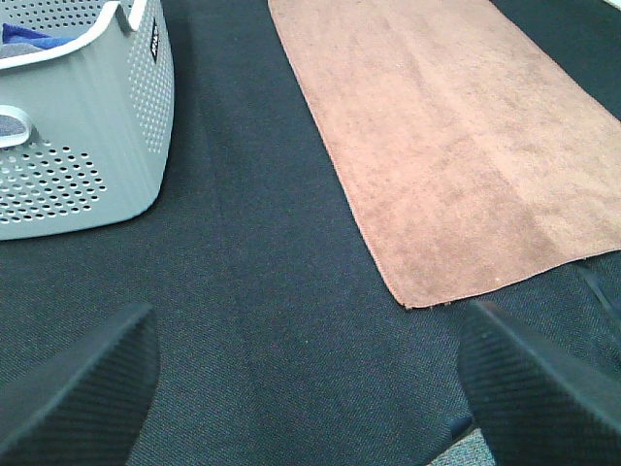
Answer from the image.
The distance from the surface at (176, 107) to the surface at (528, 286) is 428 mm.
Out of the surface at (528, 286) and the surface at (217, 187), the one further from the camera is the surface at (217, 187).
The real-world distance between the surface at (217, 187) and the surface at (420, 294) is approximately 227 mm.
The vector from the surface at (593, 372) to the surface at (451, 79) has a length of 571 mm.
